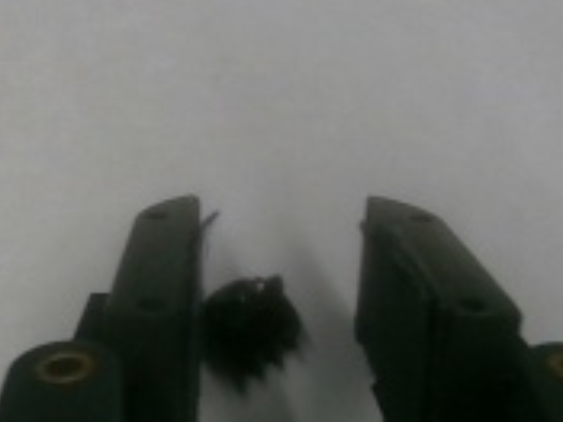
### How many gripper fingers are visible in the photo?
Two fingers

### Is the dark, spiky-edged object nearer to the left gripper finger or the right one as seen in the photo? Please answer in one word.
Left

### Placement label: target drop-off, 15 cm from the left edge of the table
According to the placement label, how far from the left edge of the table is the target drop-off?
15 cm

### Give me the depth of the surface at 361,297. (Unit: cm) Return JSON.
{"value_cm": 11.2}

### what is distance of the surface at 503,185 to the camera
(Unit: cm) Return JSON.
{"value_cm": 13.0}

### Tell me the distance from the viewpoint to the point at 249,330. (Unit: cm) Return JSON.
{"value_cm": 11.0}

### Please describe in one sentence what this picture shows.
Two dark gripper fingers extend over a plain, light grey surface, with a small, blurry black object with a jagged edge lying between them.

### How much greater is the camera distance to the surface at 551,104 than to the surface at 278,314 (cm)? Return JSON.
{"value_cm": 3.0}

